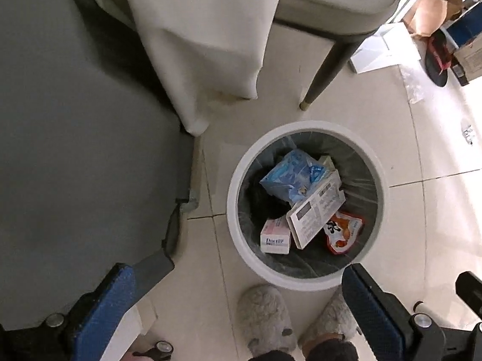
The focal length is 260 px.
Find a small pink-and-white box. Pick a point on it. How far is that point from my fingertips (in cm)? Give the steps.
Where the fingertips would meet: pixel (235, 255), depth ≈ 13.1 cm
Small pink-and-white box: pixel (275, 236), depth ≈ 39.3 cm
Forward = object depth − fingertip depth = 39.3 − 13.1 = 26.2 cm
Right of the fingertips ≈ 6.1 cm
Down from the fingertips ≈ 4.0 cm
Straight-line distance = √(forward² + right² + down²) = √(26.2² + 6.1² + 4.0²) = 27.2 cm
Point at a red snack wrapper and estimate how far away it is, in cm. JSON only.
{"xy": [343, 231], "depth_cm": 43.4}
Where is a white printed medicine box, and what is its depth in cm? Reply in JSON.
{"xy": [315, 214], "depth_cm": 41.8}
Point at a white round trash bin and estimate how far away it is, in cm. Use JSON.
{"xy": [241, 174], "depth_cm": 35.9}
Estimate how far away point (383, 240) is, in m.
0.61
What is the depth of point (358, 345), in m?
0.62
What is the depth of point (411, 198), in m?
0.60
